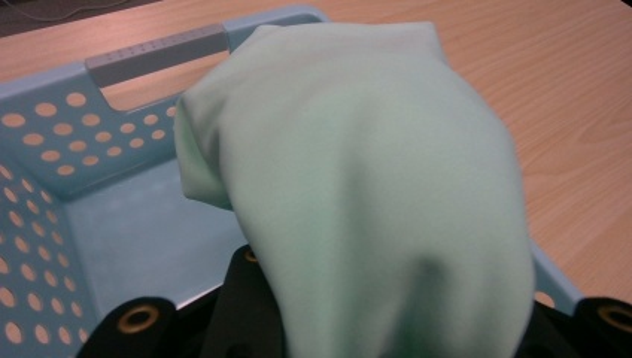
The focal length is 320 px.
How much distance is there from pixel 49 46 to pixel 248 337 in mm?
347

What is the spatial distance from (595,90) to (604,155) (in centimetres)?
9.1

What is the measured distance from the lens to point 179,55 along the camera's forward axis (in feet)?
0.636

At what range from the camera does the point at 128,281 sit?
0.198 meters

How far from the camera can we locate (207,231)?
0.718 ft

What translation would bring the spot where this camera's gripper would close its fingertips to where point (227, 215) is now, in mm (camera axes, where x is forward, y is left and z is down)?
(112, 72, 18)

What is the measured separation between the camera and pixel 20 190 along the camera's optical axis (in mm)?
176

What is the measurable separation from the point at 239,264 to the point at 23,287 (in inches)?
5.09

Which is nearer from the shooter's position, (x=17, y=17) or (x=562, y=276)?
(x=562, y=276)

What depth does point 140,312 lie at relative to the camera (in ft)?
0.218

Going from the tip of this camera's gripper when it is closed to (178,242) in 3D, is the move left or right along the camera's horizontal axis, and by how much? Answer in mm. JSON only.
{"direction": "left", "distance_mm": 101}

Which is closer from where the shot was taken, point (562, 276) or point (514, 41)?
point (562, 276)

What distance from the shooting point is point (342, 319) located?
0.215ft

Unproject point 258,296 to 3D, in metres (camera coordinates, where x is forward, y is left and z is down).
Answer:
(0.069, 0.012, 0.025)

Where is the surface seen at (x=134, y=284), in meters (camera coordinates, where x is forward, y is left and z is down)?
(0.197, 0.111, 0.064)

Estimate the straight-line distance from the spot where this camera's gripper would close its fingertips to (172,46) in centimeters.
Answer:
14.7

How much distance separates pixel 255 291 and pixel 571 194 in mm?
304

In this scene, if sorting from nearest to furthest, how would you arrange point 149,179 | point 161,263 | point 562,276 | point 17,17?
1. point 562,276
2. point 161,263
3. point 149,179
4. point 17,17

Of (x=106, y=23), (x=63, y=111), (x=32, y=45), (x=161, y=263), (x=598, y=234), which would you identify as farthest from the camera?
(x=106, y=23)

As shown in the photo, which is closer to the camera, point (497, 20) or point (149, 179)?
point (149, 179)

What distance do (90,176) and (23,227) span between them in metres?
0.062

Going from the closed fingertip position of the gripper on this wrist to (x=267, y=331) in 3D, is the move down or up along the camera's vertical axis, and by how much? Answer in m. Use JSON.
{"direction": "down", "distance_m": 0.021}

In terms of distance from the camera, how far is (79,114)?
185mm

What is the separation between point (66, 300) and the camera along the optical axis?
16.7cm

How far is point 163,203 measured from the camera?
0.225 meters

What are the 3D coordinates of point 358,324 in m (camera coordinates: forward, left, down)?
(0.066, -0.009, 0.029)

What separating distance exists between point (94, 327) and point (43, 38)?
26.2cm
